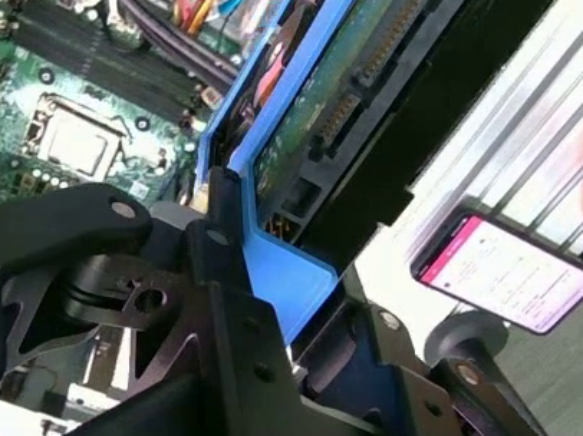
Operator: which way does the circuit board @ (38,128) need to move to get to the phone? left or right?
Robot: right
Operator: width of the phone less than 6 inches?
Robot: yes
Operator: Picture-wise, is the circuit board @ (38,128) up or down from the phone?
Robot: up
